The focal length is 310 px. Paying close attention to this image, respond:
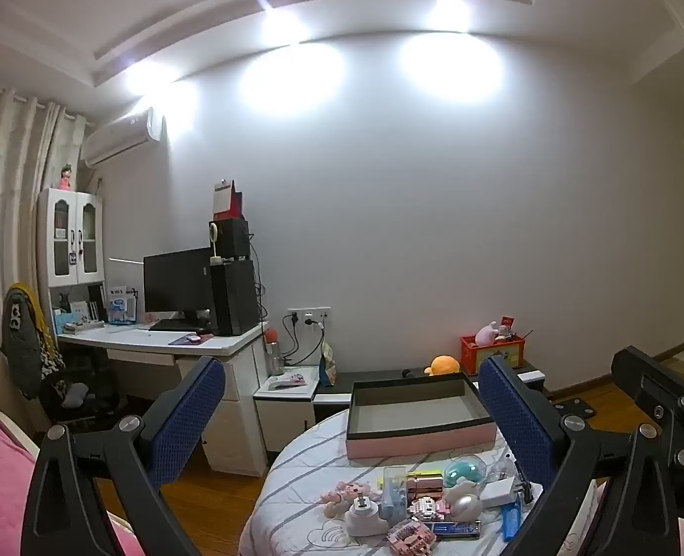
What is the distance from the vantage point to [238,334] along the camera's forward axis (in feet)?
4.750

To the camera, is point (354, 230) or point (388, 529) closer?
point (388, 529)

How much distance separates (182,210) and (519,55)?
2598 mm

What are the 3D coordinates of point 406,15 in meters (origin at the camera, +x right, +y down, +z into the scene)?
(0.400, -1.673, 1.381)

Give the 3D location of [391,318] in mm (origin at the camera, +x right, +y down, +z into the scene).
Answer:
(275, 226, 1687)

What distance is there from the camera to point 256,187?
172.1 centimetres

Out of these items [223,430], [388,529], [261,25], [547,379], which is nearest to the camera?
[388,529]

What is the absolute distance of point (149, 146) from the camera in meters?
1.811

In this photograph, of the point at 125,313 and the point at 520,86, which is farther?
the point at 125,313

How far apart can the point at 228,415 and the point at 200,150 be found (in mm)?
1618

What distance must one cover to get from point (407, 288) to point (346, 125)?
1008mm

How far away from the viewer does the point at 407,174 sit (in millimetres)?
1624

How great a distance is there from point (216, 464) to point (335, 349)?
0.956 metres

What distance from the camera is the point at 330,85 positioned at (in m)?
1.635

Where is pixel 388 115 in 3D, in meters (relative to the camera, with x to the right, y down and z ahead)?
(0.273, -0.954, 1.612)

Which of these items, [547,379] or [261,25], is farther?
[547,379]

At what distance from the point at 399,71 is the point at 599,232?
1697 millimetres

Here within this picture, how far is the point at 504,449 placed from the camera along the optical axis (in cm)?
43.7

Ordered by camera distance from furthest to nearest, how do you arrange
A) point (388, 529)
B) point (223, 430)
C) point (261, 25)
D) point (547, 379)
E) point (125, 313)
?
1. point (125, 313)
2. point (547, 379)
3. point (261, 25)
4. point (223, 430)
5. point (388, 529)

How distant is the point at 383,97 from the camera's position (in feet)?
5.270

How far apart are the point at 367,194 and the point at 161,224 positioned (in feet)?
4.598

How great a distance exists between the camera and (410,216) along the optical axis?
1.638 metres

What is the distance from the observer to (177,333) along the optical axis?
60.19 inches
